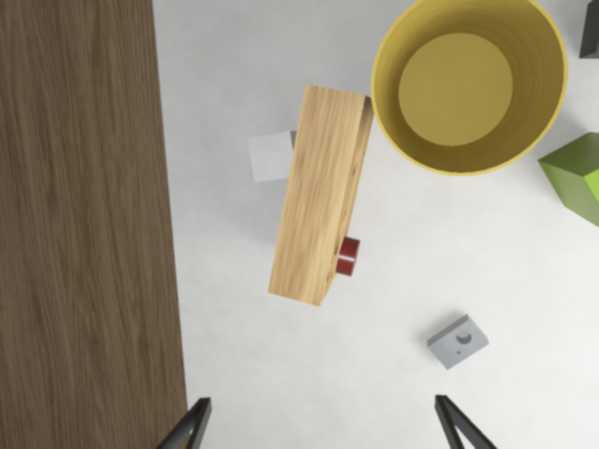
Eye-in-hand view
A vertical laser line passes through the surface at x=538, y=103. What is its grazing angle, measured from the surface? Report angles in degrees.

about 7°

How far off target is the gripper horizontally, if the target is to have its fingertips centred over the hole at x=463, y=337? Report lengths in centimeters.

about 20.0 centimetres

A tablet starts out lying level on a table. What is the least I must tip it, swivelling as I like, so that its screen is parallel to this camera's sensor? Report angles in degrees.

about 18°

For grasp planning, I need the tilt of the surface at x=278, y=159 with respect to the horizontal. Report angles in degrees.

about 0°

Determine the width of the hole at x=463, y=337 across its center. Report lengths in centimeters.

about 1.7 centimetres

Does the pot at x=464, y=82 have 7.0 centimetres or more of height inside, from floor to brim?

yes

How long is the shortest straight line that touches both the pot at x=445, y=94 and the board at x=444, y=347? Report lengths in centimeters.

about 19.7 centimetres

